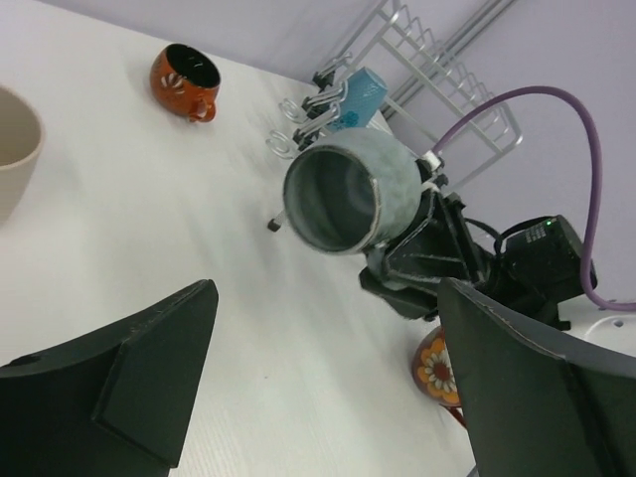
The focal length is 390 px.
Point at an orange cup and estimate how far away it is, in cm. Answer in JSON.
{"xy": [189, 91], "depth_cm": 45.9}
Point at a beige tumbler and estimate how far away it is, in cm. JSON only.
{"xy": [21, 124], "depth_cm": 27.2}
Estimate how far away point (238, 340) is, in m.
0.393
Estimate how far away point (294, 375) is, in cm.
41.4
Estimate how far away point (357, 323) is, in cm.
51.3
